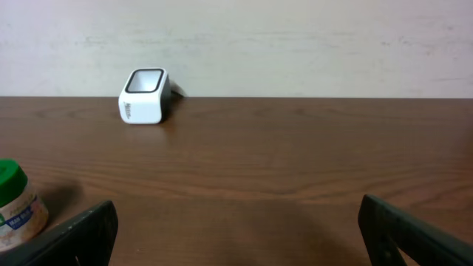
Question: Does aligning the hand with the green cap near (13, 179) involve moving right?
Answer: no

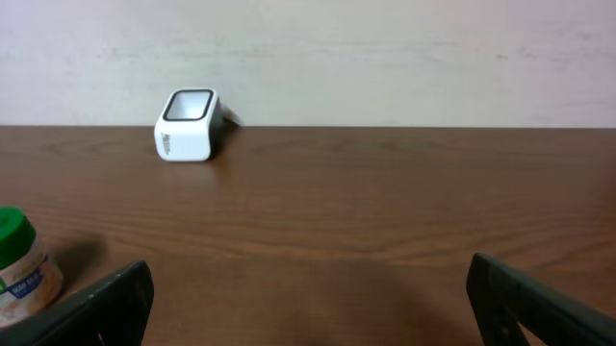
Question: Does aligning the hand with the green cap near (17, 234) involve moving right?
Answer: no

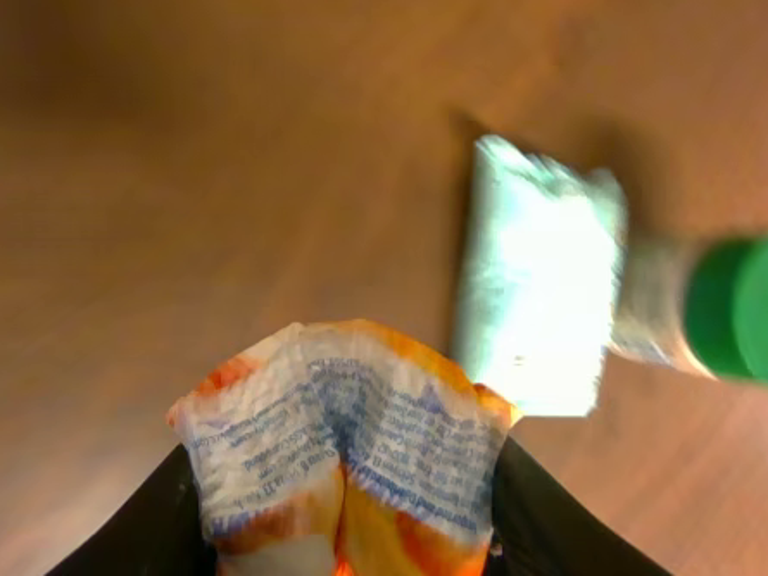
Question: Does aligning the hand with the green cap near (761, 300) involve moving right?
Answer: yes

